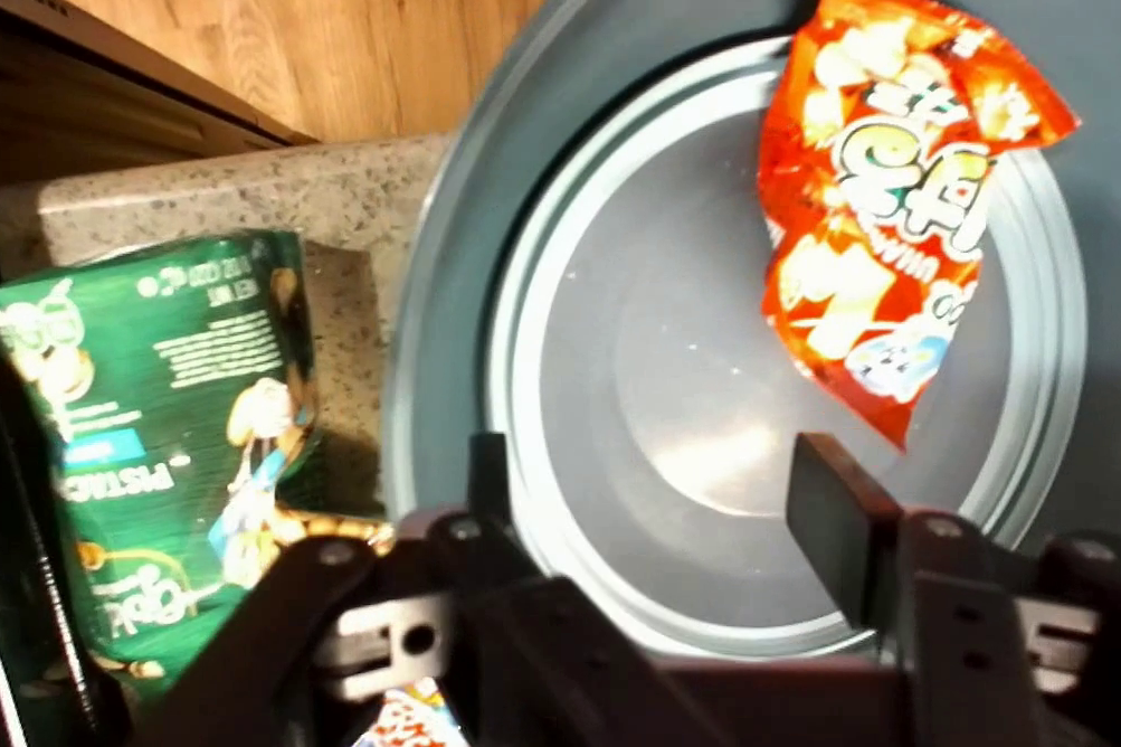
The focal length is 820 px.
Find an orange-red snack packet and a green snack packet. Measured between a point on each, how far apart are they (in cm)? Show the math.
Orange-red snack packet: pixel (912, 96), depth ≈ 24.8 cm
Green snack packet: pixel (152, 337), depth ≈ 24.7 cm
Difference across the image ≈ 24.1 cm
Depth difference = 24.8 − 24.7 = 0.1 cm
Total distance = √(difference across the image² + depth difference²) = √(24.1² + 0.1²) = 24.1 cm
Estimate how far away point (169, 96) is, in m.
0.537
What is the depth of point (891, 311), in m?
0.261
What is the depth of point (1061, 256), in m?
0.284
